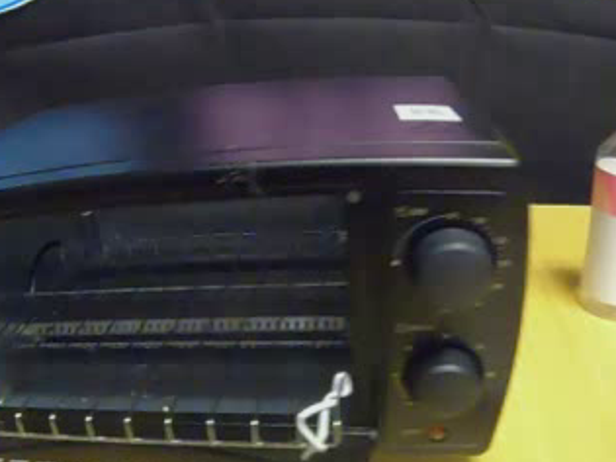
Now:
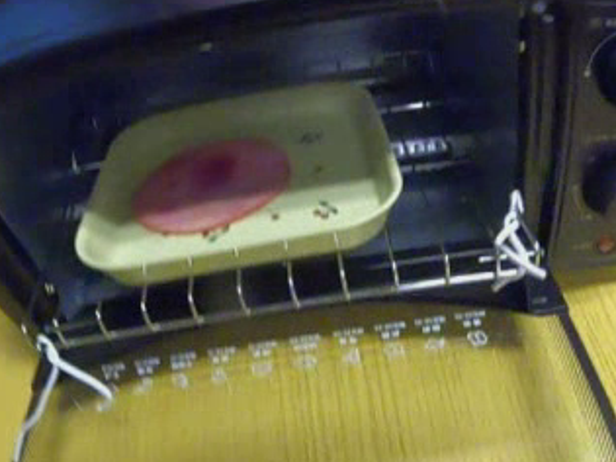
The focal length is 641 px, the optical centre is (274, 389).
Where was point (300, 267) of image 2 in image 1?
[144, 410]
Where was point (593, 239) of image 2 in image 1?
[422, 426]
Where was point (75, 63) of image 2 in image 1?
out of view
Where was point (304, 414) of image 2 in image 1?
out of view
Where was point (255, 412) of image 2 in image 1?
out of view
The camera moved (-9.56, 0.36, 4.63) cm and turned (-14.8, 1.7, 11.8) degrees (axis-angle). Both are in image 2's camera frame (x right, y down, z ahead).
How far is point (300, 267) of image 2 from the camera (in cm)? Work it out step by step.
In image 1: (144, 410)
Lens distortion: too large to triangulate
Estimated depth ≈ 29.1 cm
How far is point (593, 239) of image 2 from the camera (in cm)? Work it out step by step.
In image 1: (422, 426)
Lens distortion: too large to triangulate
Estimated depth ≈ 28.0 cm
